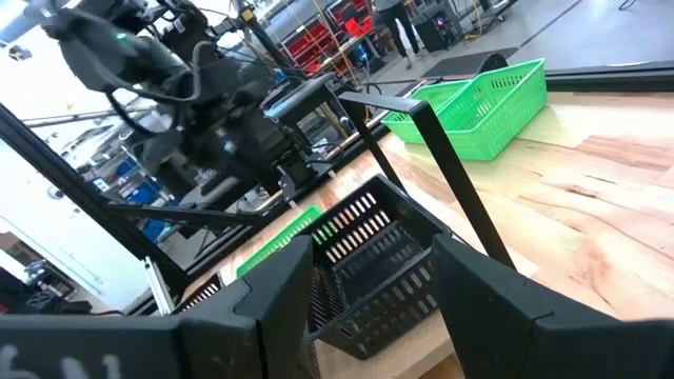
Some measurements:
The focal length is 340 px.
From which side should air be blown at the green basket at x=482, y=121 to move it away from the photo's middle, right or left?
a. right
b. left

b

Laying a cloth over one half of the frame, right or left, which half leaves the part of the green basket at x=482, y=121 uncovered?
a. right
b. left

b

